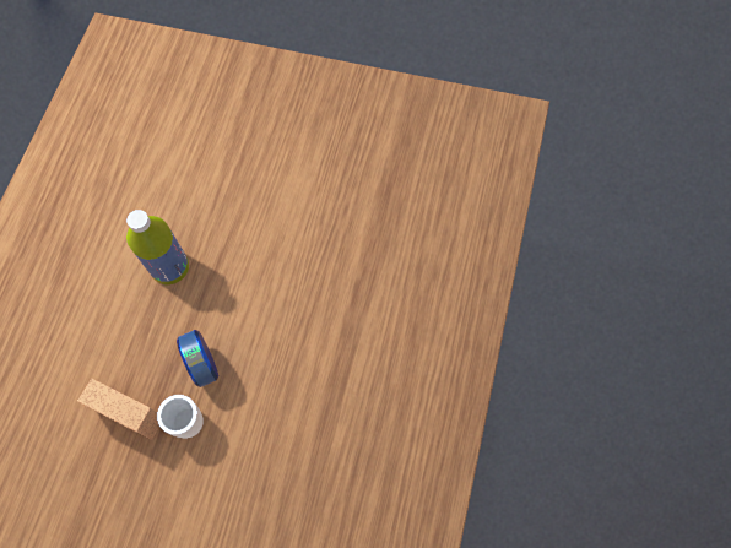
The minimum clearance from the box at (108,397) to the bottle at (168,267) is 191 millimetres.
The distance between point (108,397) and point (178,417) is 113 millimetres.
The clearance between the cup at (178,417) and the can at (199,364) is 23 millimetres.
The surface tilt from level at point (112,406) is 0 degrees.
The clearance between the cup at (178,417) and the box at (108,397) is 8 millimetres.
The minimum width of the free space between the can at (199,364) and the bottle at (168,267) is 111 millimetres.
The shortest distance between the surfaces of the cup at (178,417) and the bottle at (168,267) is 206 millimetres.
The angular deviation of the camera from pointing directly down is 23 degrees.
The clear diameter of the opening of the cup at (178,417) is 48 millimetres.
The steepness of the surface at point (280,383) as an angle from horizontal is 0 degrees.
